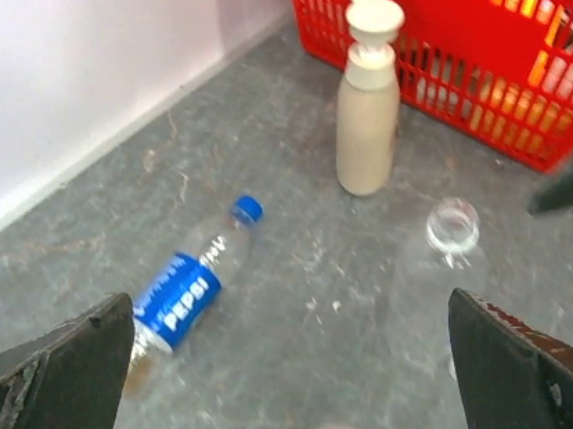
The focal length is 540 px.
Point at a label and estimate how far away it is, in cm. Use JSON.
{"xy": [183, 291], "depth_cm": 49.3}
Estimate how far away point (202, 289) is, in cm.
50.3
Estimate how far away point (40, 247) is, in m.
0.597
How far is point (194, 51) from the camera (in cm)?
74.2
